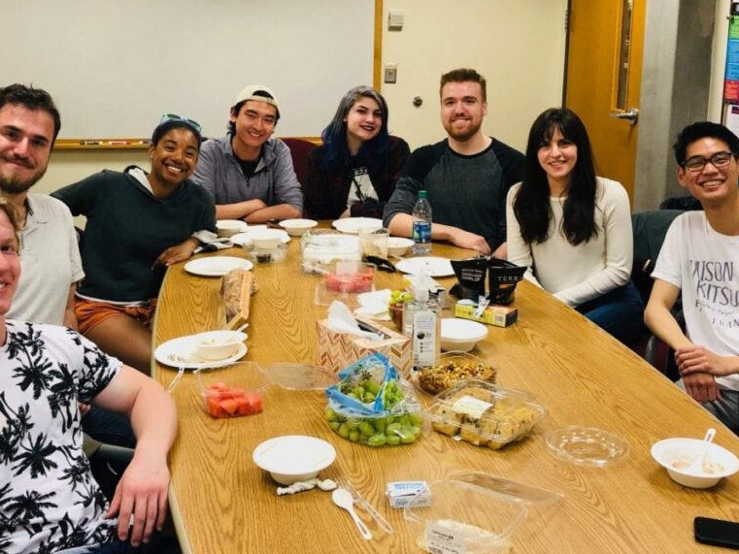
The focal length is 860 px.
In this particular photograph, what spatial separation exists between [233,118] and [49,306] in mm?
1753

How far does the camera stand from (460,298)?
2.47m

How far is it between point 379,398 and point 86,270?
5.59ft

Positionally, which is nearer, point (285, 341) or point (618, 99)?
point (285, 341)

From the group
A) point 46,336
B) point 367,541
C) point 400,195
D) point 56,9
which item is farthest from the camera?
point 56,9

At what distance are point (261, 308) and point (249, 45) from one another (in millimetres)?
3341

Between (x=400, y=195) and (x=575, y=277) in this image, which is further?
(x=400, y=195)

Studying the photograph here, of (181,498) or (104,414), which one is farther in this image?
(104,414)

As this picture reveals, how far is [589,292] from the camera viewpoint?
289cm

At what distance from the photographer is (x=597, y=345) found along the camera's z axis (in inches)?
84.6

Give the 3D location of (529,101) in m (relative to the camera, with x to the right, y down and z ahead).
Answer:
(1.08, -1.18, 5.90)

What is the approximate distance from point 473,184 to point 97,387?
2.18 meters

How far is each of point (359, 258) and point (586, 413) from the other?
1.31 metres

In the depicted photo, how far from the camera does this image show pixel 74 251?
2.44 m

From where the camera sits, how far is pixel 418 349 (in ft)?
6.07

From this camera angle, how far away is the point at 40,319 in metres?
2.26

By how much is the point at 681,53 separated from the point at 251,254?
2.46 metres

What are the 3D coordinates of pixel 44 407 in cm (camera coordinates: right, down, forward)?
(-57, 23, 148)

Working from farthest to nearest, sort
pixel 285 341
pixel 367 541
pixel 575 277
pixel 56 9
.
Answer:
pixel 56 9 → pixel 575 277 → pixel 285 341 → pixel 367 541

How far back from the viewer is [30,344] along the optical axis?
4.96ft

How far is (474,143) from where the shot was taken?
3.56 meters

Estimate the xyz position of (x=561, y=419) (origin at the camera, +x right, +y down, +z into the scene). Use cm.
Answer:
(37, 28, 168)

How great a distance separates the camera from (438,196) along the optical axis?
141 inches
